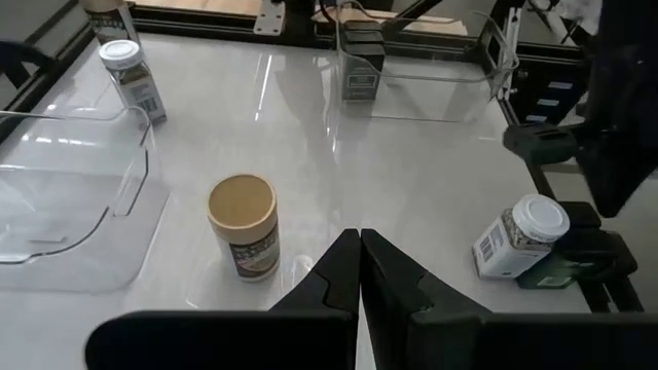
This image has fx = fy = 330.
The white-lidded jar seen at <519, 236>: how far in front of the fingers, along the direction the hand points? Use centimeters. 16.8 centimeters.
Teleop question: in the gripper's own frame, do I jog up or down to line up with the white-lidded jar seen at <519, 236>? Down.
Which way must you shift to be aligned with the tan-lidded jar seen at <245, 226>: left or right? Left.
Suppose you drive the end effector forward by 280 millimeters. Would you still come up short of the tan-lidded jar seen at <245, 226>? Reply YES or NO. NO.
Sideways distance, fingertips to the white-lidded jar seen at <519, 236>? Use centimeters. Right by 15.8 centimeters.
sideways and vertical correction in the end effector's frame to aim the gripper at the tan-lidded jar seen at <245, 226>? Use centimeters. Left by 7.8 centimeters / down by 6.3 centimeters.
